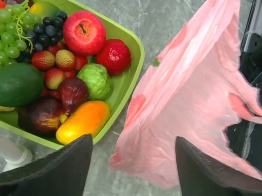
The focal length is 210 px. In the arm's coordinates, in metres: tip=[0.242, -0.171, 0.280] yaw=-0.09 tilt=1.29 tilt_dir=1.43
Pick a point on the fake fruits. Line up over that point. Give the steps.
Fake fruits: at (35, 62)
Where the gripper would land: (113, 178)
Offset right in the picture ≈ -0.155 m
Offset up in the picture ≈ 0.186 m
Picture right, in the arm's axes = (cos(yaw), sin(yaw)) = (cos(-0.09), sin(-0.09)) = (0.996, -0.090)
Picture up, in the arm's axes = (-sin(yaw), cos(yaw)) = (0.090, 0.996)
Move = offset right * picture right + offset up * picture up = -0.155 * (0.996, -0.090) + 0.186 * (0.090, 0.996) = (-0.138, 0.199) m
Goal = tip + move = (0.242, -0.171) + (-0.138, 0.199) = (0.104, 0.028) m
Distance to move = sqrt((-0.138)^2 + 0.199^2) = 0.242 m
Lined up to begin with (within 0.02 m)? 0.242 >= 0.02, so no
